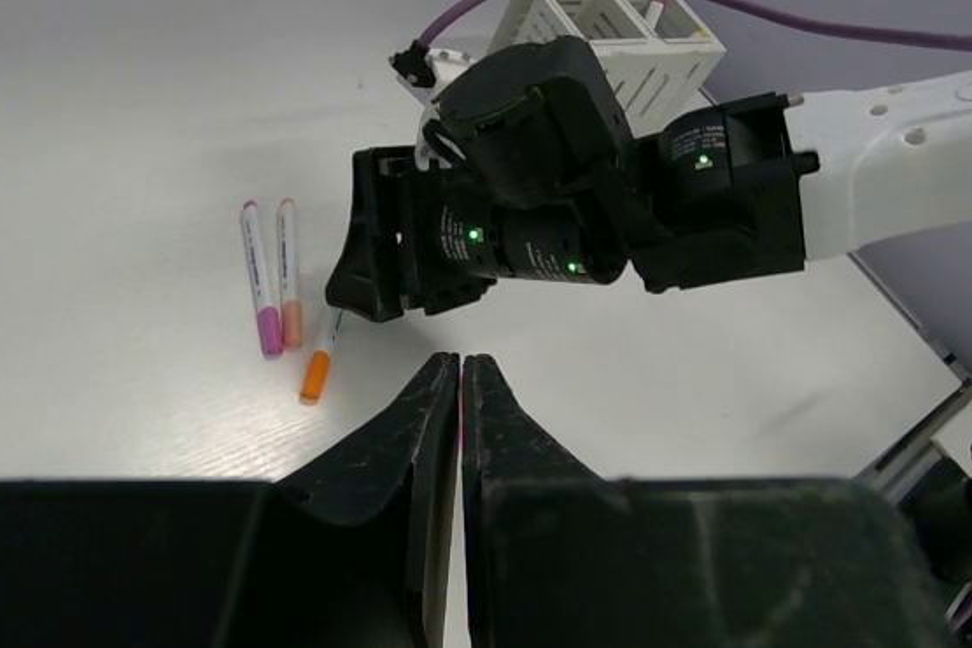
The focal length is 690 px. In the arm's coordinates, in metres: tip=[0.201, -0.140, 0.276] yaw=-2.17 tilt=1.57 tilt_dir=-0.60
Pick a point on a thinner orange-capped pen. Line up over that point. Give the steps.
Thinner orange-capped pen: at (284, 226)
Going straight down, the gripper lands at: (287, 633)
Error right in the image: about -0.048 m
Error up in the image: about 0.260 m
Image right, in the arm's axes = (cos(yaw), sin(yaw)) = (cos(-2.17), sin(-2.17)) = (-0.564, -0.826)
Image up, in the arm's axes = (-sin(yaw), cos(yaw)) = (0.826, -0.564)
Move = error right * image right + error up * image up = -0.048 * (-0.564, -0.826) + 0.260 * (0.826, -0.564) = (0.242, -0.107) m
Goal = tip + move = (0.201, -0.140) + (0.242, -0.107) = (0.443, -0.247) m
Length of the move = sqrt(0.242^2 + (-0.107)^2) = 0.265 m
Lined up to begin with (within 0.02 m)? 0.265 >= 0.02, so no
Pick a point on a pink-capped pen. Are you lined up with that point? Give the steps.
Pink-capped pen: at (268, 328)
Going straight down, the gripper lands at: (287, 633)
Error right in the image: about -0.043 m
Error up in the image: about 0.174 m
Image right, in the arm's axes = (cos(yaw), sin(yaw)) = (cos(-2.17), sin(-2.17)) = (-0.564, -0.826)
Image up, in the arm's axes = (-sin(yaw), cos(yaw)) = (0.826, -0.564)
Move = error right * image right + error up * image up = -0.043 * (-0.564, -0.826) + 0.174 * (0.826, -0.564) = (0.168, -0.063) m
Goal = tip + move = (0.201, -0.140) + (0.168, -0.063) = (0.369, -0.203) m
Length of the move = sqrt(0.168^2 + (-0.063)^2) = 0.179 m
Lined up (within 0.02 m)? 0.179 >= 0.02, so no
